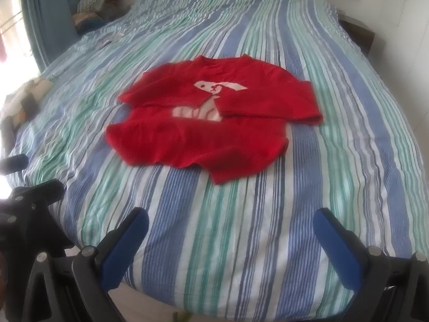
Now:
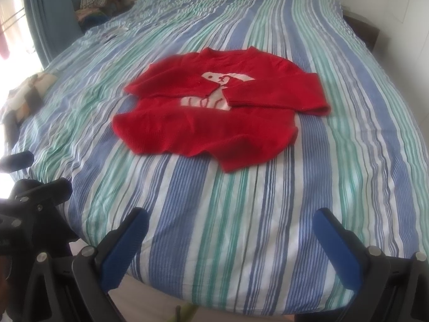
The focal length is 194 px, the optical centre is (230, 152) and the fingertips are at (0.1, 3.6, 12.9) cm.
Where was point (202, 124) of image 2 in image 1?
[193, 135]
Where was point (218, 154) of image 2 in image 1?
[208, 165]
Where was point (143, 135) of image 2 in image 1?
[135, 146]
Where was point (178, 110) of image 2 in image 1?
[170, 121]
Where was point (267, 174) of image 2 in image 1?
[257, 185]
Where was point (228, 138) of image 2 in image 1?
[218, 149]
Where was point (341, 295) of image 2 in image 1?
[332, 303]
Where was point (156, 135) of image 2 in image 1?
[147, 146]
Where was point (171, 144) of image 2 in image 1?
[162, 155]
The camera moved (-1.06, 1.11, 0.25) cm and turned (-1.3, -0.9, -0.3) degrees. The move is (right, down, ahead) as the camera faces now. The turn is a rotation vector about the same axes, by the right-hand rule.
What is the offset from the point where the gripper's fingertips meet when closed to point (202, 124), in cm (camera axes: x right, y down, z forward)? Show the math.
Same point in image 1: (193, 135)
Lens distortion: small
Without the rotation = (193, 135) rotated by (1.3, 0.9, 0.3) degrees = (196, 130)
Shift in x = 196 - 202 = -6 px, too small to triangulate
Depth by eye ≈ 33.1 cm
Right of the camera ≈ -4.8 cm
Down from the camera ≈ -5.0 cm
Offset = (right, down, depth) - fingertips = (-4.8, -5.0, 33.1) - (0.1, 3.6, 12.9) = (-4.9, -8.6, 20.2) cm
Between the fingers? no
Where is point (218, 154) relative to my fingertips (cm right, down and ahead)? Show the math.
Same point in image 1: (208, 165)
Lens distortion: small
Without the rotation = (208, 165) rotated by (1.3, 0.9, 0.3) degrees = (211, 160)
Shift in x = 211 - 218 = -7 px, too small to triangulate
Depth by eye ≈ 29.5 cm
Right of the camera = (x - centre x) × depth / focal length = (218 - 230) × 29.5 / 194 = -1.8 cm
Down from the camera = (y - centre y) × depth / focal length = (154 - 152) × 29.5 / 194 = 0.3 cm
Offset = (right, down, depth) - fingertips = (-1.8, 0.3, 29.5) - (0.1, 3.6, 12.9) = (-1.9, -3.3, 16.6) cm
Between the fingers? no
